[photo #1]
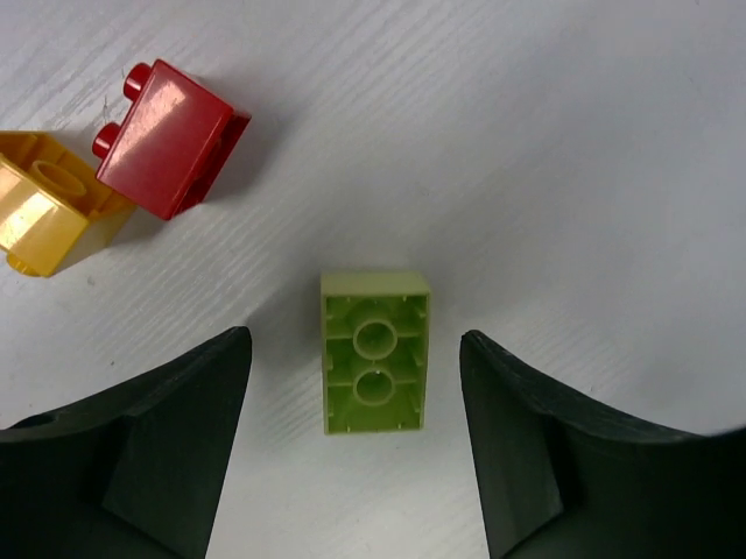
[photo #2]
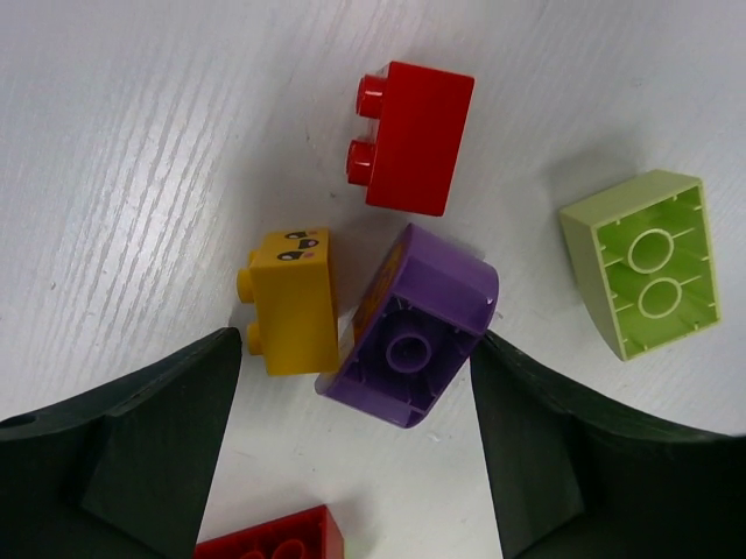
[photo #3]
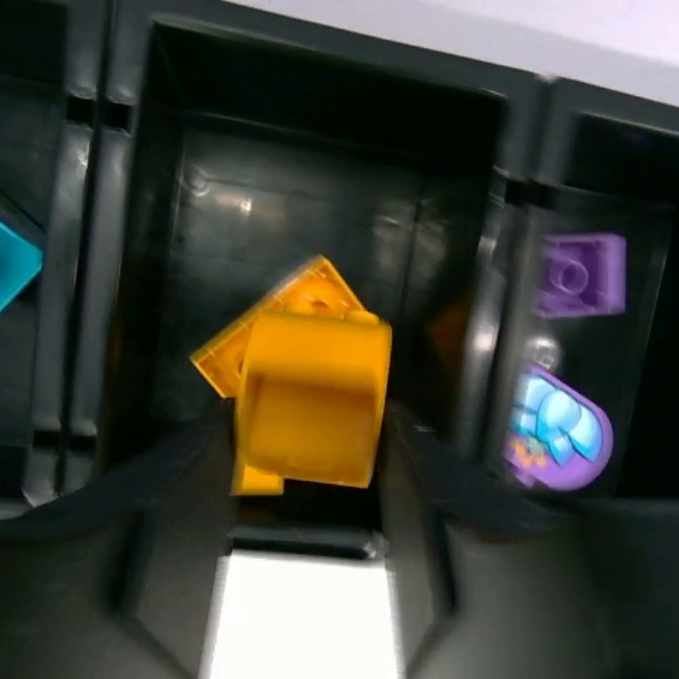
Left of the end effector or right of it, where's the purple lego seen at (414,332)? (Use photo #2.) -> right
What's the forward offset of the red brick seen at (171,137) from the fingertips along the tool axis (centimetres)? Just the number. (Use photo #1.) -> 0.9
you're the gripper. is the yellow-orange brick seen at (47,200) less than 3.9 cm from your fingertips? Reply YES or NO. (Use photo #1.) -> NO
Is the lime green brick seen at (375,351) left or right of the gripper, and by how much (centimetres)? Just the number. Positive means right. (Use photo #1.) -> +0.8
